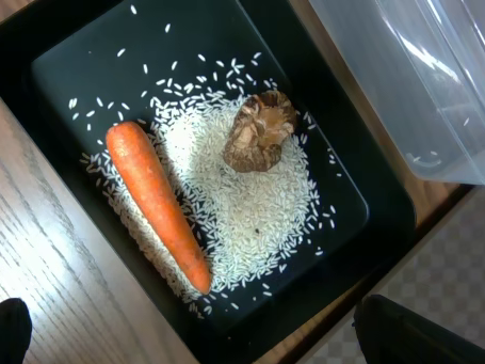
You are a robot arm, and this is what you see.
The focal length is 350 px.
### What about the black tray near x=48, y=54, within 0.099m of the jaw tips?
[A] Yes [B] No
[B]

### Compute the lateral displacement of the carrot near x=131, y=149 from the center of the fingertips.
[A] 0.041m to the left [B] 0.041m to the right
[A]

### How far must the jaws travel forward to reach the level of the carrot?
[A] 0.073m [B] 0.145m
[B]

